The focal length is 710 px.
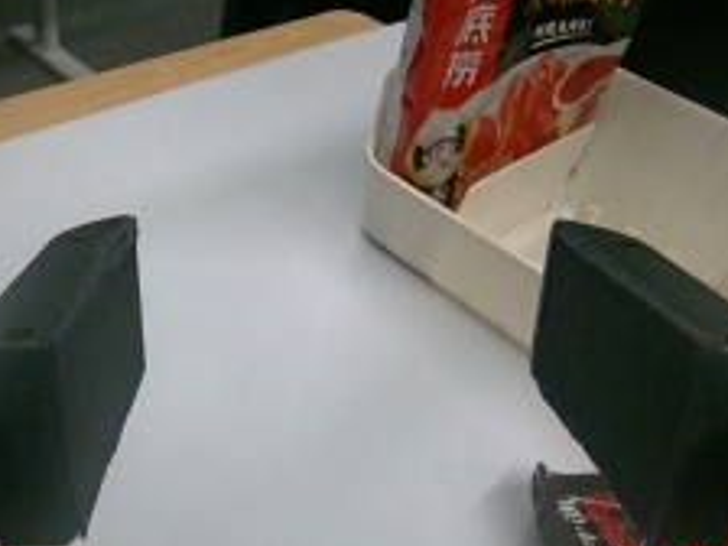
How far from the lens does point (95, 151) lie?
40.8cm

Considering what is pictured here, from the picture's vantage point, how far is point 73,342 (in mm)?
74

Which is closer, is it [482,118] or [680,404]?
[680,404]

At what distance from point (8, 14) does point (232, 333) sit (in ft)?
6.739

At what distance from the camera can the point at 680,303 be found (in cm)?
8.7

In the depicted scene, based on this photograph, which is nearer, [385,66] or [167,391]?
[167,391]

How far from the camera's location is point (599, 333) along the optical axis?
0.097 metres

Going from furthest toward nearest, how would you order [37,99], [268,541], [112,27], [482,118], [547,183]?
[112,27], [37,99], [547,183], [482,118], [268,541]

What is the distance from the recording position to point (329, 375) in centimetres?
31.4

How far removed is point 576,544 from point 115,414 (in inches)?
8.52

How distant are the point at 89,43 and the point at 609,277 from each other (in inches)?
81.86

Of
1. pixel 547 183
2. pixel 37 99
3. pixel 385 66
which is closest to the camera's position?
pixel 547 183

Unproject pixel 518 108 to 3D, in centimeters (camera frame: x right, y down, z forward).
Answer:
(7.7, -8.4, 37.4)

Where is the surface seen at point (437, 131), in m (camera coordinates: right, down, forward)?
(0.034, -0.068, 0.347)

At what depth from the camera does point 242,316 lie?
33.0 centimetres

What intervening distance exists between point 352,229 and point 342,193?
0.036 m

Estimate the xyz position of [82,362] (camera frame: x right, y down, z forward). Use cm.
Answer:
(-3.2, 1.0, 7.6)

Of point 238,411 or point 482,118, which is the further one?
point 482,118

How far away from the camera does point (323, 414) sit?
0.977 feet

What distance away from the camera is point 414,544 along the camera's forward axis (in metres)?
0.261

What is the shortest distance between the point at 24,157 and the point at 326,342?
210 mm

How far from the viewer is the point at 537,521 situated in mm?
266

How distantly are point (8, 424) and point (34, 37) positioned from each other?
6.588 feet
